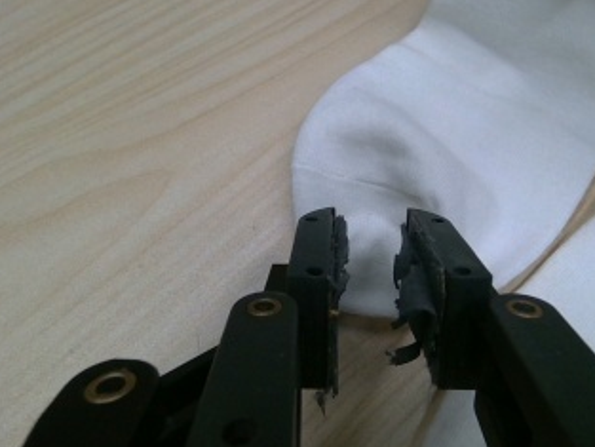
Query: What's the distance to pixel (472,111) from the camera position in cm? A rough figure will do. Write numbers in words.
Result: Thirteen centimetres.
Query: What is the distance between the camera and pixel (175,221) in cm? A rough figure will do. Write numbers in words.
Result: Thirteen centimetres.
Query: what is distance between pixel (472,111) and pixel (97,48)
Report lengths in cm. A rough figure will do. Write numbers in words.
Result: Fourteen centimetres.
